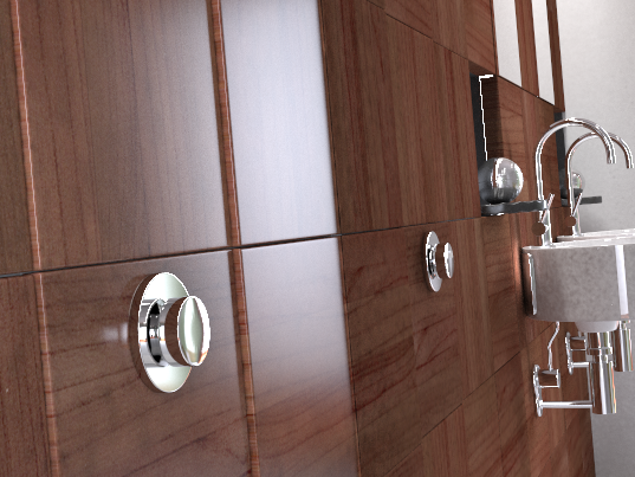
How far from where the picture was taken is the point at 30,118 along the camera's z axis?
2.30 ft

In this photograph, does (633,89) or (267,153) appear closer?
(267,153)

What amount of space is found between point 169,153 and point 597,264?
0.53m

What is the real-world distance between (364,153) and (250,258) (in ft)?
0.97

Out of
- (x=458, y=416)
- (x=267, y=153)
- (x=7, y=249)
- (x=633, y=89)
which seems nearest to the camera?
(x=7, y=249)

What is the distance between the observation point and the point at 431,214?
1234mm

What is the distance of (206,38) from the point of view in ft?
3.20

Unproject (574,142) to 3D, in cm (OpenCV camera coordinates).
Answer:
(28, -11, 118)

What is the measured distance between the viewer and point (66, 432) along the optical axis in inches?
28.2

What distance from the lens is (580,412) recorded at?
3.89ft

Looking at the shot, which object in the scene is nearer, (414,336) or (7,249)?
(7,249)

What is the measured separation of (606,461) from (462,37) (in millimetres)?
499

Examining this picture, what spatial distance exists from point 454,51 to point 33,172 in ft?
2.12

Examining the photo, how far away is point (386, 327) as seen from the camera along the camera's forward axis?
126cm

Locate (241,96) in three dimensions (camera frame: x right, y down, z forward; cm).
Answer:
(-7, -14, 103)

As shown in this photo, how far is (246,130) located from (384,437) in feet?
1.45

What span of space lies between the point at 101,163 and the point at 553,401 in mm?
640

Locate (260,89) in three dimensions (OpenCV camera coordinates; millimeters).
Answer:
(-58, -153, 1073)

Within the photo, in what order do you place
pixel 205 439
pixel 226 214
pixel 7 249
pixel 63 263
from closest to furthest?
pixel 7 249, pixel 63 263, pixel 205 439, pixel 226 214

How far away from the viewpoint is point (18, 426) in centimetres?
67

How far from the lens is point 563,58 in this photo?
1176 mm

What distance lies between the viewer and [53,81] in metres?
0.73

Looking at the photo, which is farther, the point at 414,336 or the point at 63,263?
the point at 414,336
